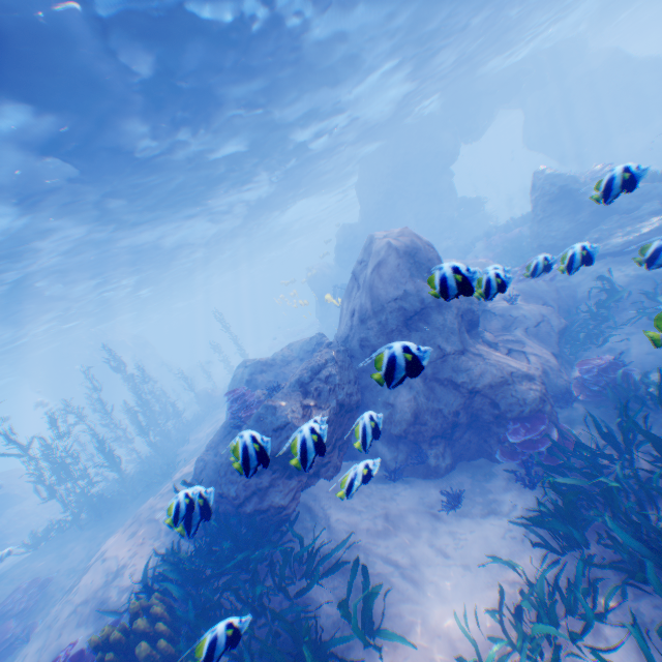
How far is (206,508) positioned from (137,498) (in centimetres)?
1562

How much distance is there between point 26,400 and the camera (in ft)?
234

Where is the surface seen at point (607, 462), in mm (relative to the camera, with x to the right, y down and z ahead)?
(5208, 2482, 6230)

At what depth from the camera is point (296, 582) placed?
6.05 metres

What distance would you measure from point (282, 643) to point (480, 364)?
6.26 m

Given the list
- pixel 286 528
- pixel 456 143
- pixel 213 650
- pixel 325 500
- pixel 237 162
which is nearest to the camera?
pixel 213 650

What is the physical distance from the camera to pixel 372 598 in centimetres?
484

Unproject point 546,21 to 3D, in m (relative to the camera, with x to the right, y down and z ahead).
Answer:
(14.49, -20.81, 22.23)

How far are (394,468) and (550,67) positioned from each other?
37905 mm

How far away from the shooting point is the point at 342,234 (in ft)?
103

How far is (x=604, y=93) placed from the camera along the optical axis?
91.8ft

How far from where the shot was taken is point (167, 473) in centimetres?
1720

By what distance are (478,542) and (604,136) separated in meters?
37.8

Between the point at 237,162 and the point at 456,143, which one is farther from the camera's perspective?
the point at 456,143

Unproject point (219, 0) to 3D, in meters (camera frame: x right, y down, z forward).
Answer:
(-2.85, -8.48, 8.49)

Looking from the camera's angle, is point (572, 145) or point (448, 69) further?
point (572, 145)

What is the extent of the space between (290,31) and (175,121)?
4964mm

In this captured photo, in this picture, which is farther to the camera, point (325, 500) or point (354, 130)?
point (354, 130)

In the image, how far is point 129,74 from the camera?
9156 mm

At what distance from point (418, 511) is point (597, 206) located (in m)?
13.9

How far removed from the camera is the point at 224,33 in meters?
9.53

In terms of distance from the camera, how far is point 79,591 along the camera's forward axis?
830cm

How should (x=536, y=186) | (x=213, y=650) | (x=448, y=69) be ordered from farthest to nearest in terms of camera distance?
(x=448, y=69) > (x=536, y=186) > (x=213, y=650)
